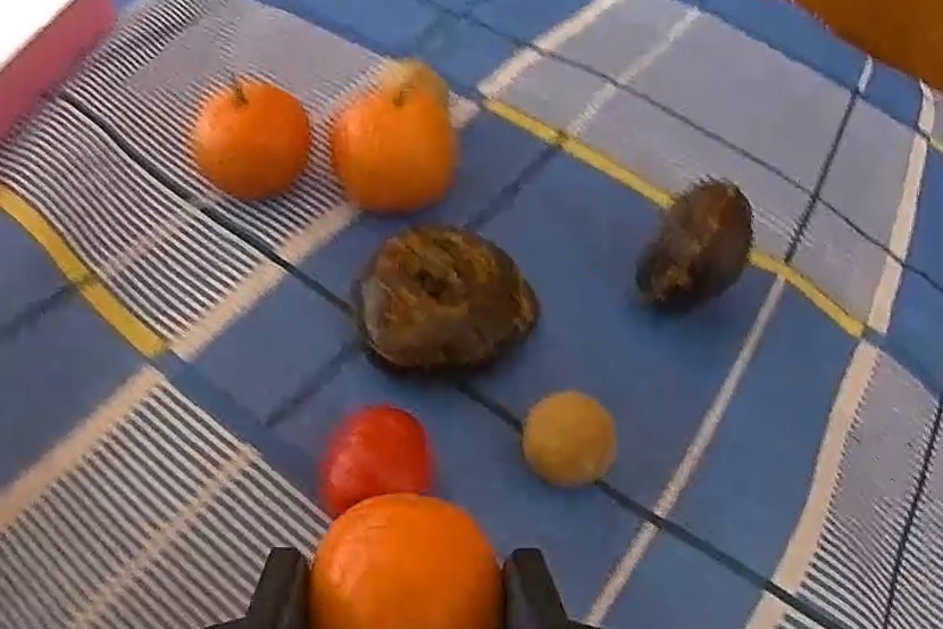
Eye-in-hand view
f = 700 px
An arm moving in from the image's left side grabs the first object it reaches horizontally. Which is it, the red tomato located at 377,457 or the small tan fruit located at 569,440? Return JSON.
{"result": "the red tomato"}
Between the small tan fruit located at 569,440 and the red tomato located at 377,457, which would min() with key set to pixel x return, the small tan fruit located at 569,440 or the red tomato located at 377,457? Return JSON.
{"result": "the red tomato"}
